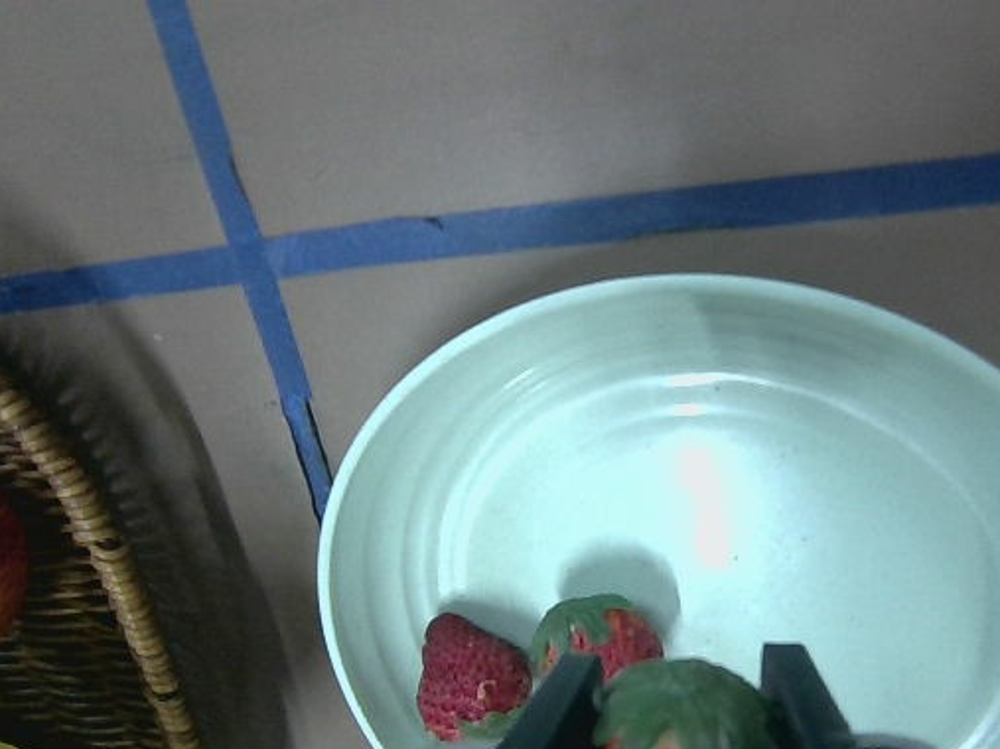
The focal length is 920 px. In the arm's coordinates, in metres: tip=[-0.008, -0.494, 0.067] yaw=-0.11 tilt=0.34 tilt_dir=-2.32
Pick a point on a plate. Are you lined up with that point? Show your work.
Plate: pixel (774, 462)
Going straight down, the gripper lands at: (677, 694)
Gap right in the picture ≈ 0.011 m
Gap up in the picture ≈ 0.013 m
Picture right, in the arm's axes = (cos(yaw), sin(yaw)) = (cos(-0.11), sin(-0.11)) = (0.994, -0.110)
Picture up, in the arm's axes = (-sin(yaw), cos(yaw)) = (0.110, 0.994)
Move = gap right × picture right + gap up × picture up = 0.011 × (0.994, -0.110) + 0.013 × (0.110, 0.994) = (0.012, 0.012) m
Target = tip + move = (-0.008, -0.494) + (0.012, 0.012) = (0.004, -0.482) m
Distance to move = √(0.012² + 0.012²) = 0.017 m
Lined up (within 0.02 m)? 0.017 < 0.02, so yes
